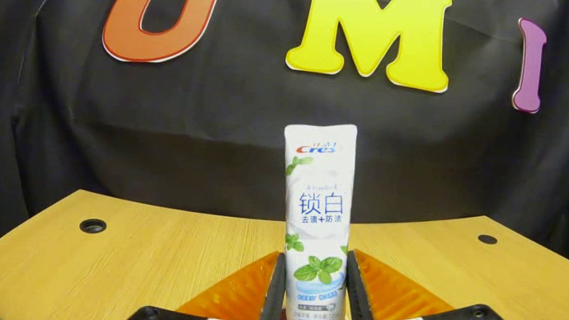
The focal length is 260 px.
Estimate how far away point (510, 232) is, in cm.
54.7
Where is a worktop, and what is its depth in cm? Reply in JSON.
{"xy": [142, 257], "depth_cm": 28.7}
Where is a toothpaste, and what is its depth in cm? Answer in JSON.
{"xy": [317, 232], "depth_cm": 11.2}
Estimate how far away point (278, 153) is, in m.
0.49
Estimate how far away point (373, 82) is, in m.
0.49
